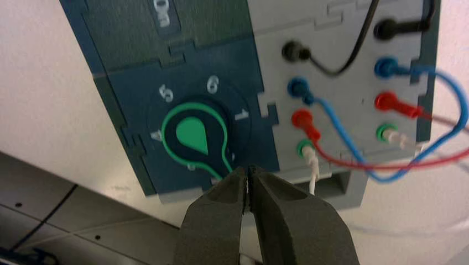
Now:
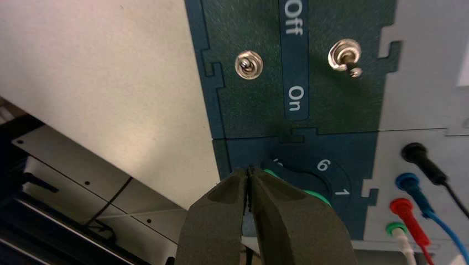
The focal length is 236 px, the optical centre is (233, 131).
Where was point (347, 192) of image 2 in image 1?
[246, 114]
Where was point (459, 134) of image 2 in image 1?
[327, 24]
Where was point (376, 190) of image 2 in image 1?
[274, 106]
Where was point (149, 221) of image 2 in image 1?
[97, 237]
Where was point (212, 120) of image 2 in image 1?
[86, 52]
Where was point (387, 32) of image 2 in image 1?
out of view
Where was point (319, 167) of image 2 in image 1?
[209, 88]
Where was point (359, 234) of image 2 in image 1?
[274, 164]
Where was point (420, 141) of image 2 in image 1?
[296, 38]
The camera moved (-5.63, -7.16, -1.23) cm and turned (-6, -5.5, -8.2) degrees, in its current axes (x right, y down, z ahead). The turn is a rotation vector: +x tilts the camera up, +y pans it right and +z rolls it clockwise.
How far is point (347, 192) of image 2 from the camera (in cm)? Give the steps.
Same point in image 1: (246, 114)
Lens distortion: small
Without the rotation = (246, 114) rotated by (6, 5.5, 8.2) degrees = (273, 92)
Disparity in y = 92 − 192 = -100 px
Pixels from centre = 92 − 131 = -39 px
Depth = (focal length × move down − pixels from centre × move ahead) / disparity = (236 × (-7.16) − (-39) × (-1.23)) / (-100) = (-1689.76 − 47.97) / (-100) = -1737.73 / (-100) = 17.4 cm
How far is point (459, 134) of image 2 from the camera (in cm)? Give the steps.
Same point in image 1: (327, 24)
Lens distortion: small
Without the rotation = (327, 24) rotated by (6, 5.5, 8.2) degrees = (378, 5)
Disparity in y = 5 − 134 = -129 px
Pixels from centre = 5 − 131 = -126 px
Depth = (focal length × move down − pixels from centre × move ahead) / disparity = (236 × (-7.16) − (-126) × (-1.23)) / (-129) = (-1689.76 − 154.98) / (-129) = -1844.74 / (-129) = 14.3 cm
